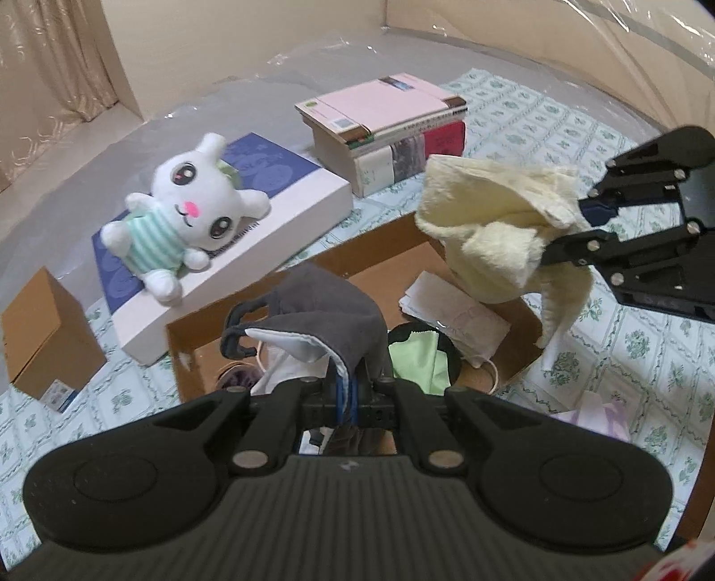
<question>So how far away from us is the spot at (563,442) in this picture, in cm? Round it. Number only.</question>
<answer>6</answer>
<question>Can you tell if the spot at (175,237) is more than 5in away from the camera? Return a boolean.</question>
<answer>true</answer>
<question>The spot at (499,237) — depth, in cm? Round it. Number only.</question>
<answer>17</answer>
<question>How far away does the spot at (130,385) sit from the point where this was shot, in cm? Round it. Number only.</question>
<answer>34</answer>
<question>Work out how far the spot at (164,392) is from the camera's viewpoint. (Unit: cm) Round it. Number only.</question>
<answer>34</answer>
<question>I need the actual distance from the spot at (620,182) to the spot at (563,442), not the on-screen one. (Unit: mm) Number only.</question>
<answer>169</answer>
